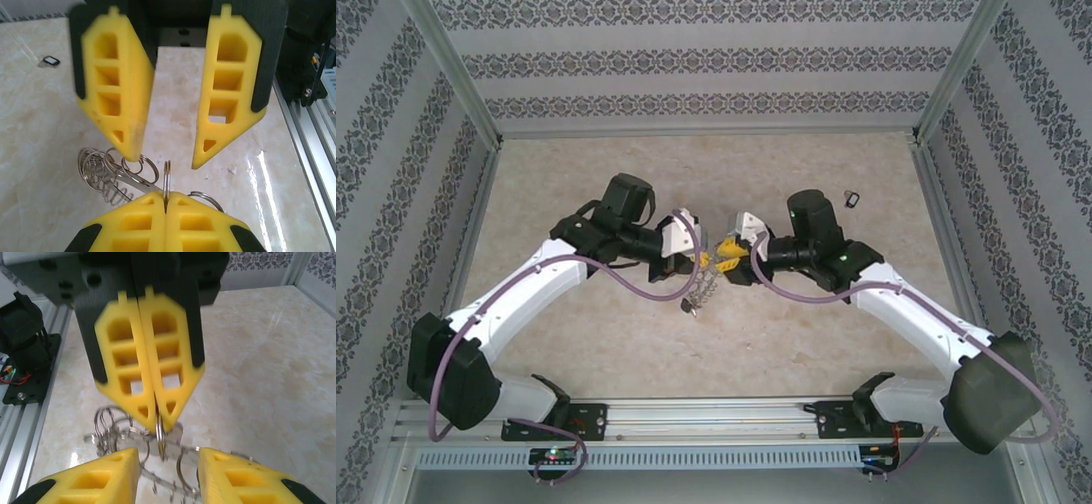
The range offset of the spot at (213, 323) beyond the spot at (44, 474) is 24.5 cm.
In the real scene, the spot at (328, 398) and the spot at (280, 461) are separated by 17.5 cm, point to point.
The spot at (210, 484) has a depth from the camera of 7.1 cm.
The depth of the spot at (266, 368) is 43.1 cm.
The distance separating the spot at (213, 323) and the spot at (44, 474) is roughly 48.0 cm.
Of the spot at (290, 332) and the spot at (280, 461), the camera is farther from the spot at (290, 332).
